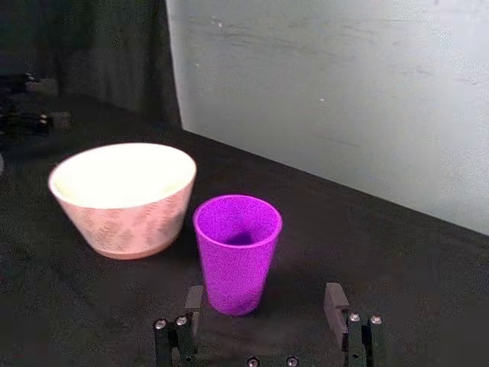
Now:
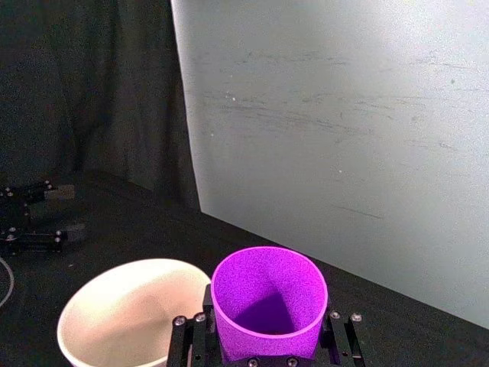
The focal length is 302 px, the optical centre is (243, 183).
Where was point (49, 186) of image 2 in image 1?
[30, 77]
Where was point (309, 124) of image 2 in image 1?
[294, 51]
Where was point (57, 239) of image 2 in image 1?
[43, 121]
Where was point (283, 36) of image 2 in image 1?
out of view
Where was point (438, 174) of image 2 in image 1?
[413, 100]
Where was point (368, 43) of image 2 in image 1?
out of view
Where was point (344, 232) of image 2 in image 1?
[322, 161]
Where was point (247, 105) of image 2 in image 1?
[233, 32]
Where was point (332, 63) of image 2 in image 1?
out of view
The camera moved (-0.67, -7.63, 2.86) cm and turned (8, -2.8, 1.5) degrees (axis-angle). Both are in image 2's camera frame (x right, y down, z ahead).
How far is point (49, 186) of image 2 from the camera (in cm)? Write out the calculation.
In image 1: (30, 77)
Lens distortion: small
Corrected for the turn = (30, 77) rotated by (-8, 2.8, -1.5) degrees = (56, 130)
Shift in y = 130 - 186 = -56 px
Pixels from centre = 130 - 183 = -53 px
Depth = (focal length * move down - pixels from centre * move ahead) / shift = (302 * (-7.63) - (-53) * 2.86) / (-56) = (-2304.26 - (-151.58)) / (-56) = -2152.68 / (-56) = 38.4 cm
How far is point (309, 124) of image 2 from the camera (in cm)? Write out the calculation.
In image 1: (294, 51)
Lens distortion: small
Corrected for the turn = (294, 51) rotated by (-8, 2.8, -1.5) degrees = (304, 96)
Shift in y = 96 - 124 = -28 px
Pixels from centre = 96 - 183 = -87 px
Depth = (focal length * move down - pixels from centre * move ahead) / shift = (302 * (-7.63) - (-87) * 2.86) / (-28) = (-2304.26 - (-248.82)) / (-28) = -2055.44 / (-28) = 73.4 cm
